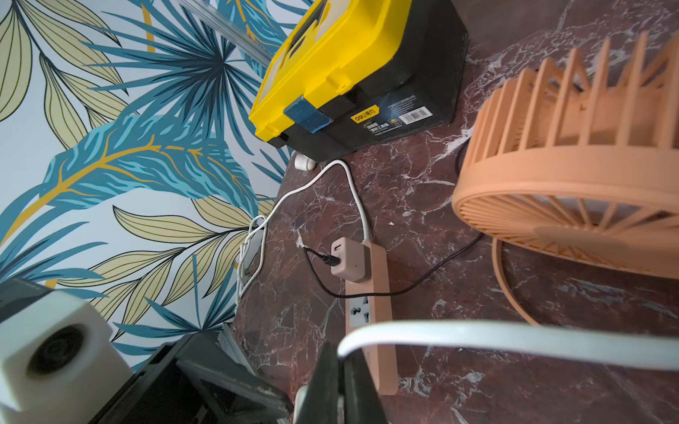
For the surface at (126,233) versus the pink USB adapter near (348,258), the deeper object is the surface at (126,233).
Measured in 3D, the distance from the pink USB adapter near (348,258) to the power strip near (369,313) is 6.4 centimetres.
The estimated depth of the power strip near (369,313) from the camera is 28.9 centimetres.
